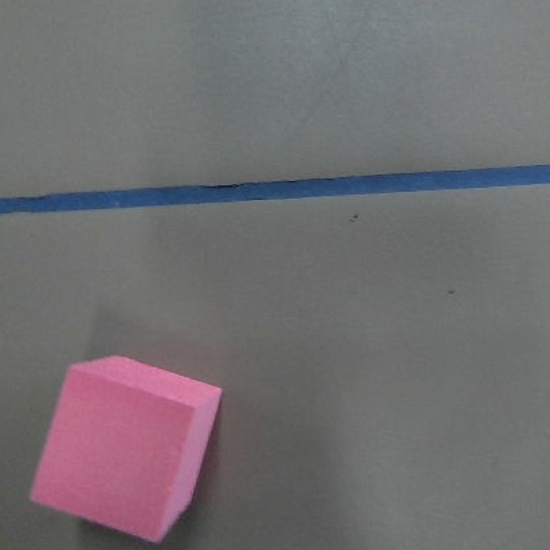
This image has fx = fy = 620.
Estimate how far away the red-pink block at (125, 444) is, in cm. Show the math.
Real span ~ 7.8 cm
Endpoints: (100, 523), (151, 366)
Span in pixels = sqrt((151 - 100)**2 + (523 - 366)**2) = 165 px
Depth = focal length * real span / span in pixels = 620 * 7.8 / 165 = 29.3 cm
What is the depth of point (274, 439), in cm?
33.0
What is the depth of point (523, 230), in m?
0.330
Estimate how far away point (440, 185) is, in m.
0.333
